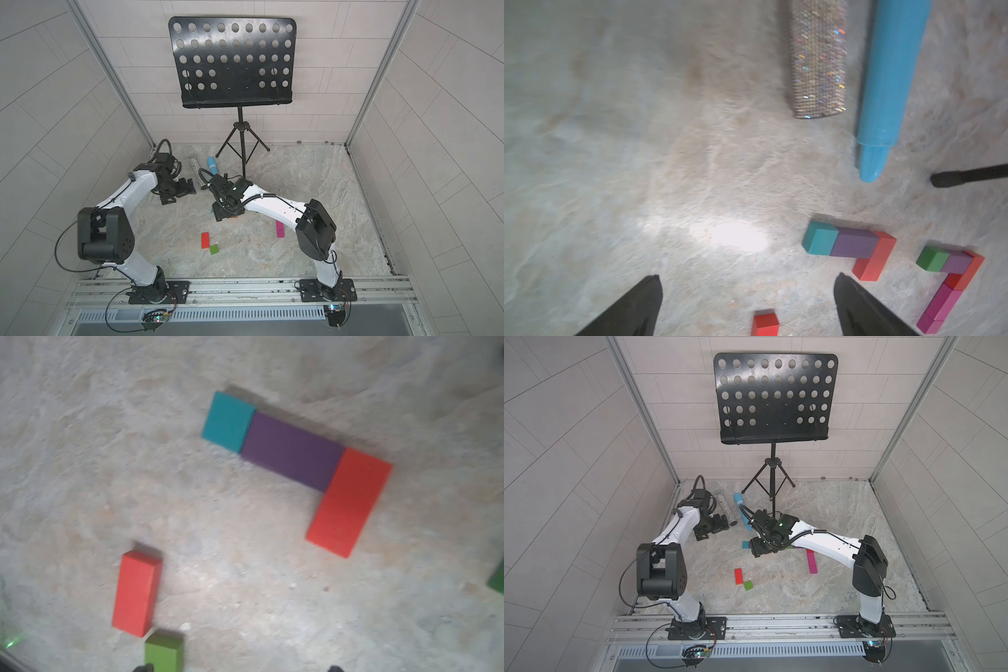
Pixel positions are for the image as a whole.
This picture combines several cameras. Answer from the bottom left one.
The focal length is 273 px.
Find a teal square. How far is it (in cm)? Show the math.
Location: (228, 422)
Opposite edges: (207, 415), (247, 429)
Apparent size = √((247 - 207)² + (429 - 415)²) = 42 px
True size ≈ 2.9 cm
Distance from the camera = focal length · true size / apparent size = 273 · 2.9 / 42 = 18.8 cm
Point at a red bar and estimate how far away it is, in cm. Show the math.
Location: (349, 503)
Opposite edges: (325, 491), (370, 512)
Apparent size = √((370 - 325)² + (512 - 491)²) = 50 px
True size ≈ 3.0 cm
Distance from the camera = focal length · true size / apparent size = 273 · 3.0 / 50 = 16.4 cm
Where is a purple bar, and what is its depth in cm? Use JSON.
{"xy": [292, 451], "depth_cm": 17.5}
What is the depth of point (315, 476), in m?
0.17
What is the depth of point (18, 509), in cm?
25.5
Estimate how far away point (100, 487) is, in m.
0.23
